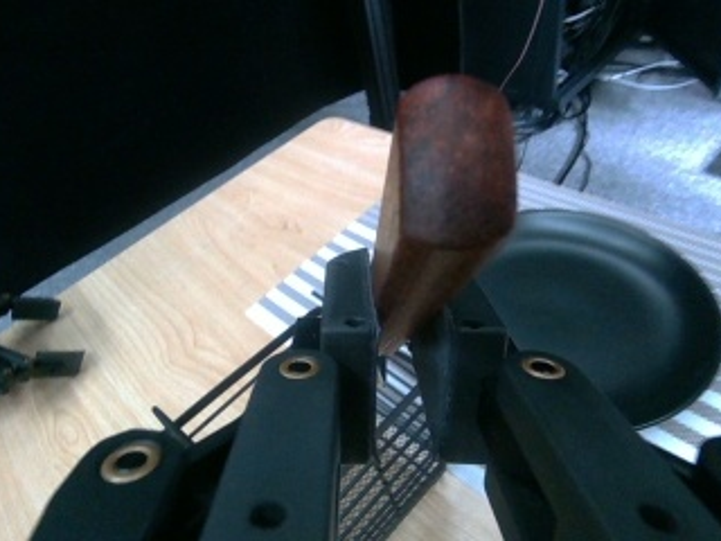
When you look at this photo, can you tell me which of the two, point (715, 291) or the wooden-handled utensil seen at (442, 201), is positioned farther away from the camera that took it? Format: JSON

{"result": "point (715, 291)"}

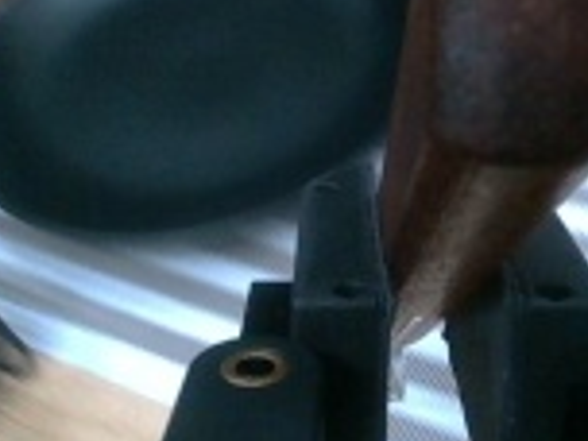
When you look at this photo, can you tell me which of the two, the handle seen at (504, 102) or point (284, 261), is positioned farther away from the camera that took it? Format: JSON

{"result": "point (284, 261)"}

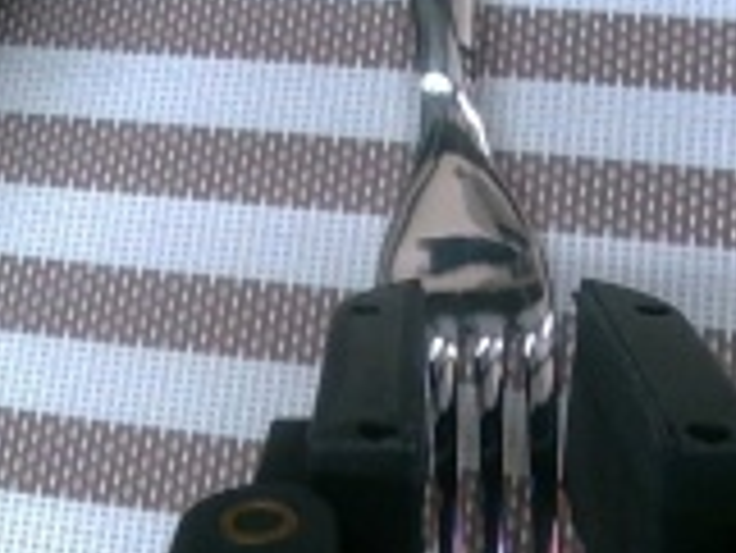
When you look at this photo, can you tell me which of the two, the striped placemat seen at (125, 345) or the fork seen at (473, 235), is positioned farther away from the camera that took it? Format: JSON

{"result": "striped placemat"}

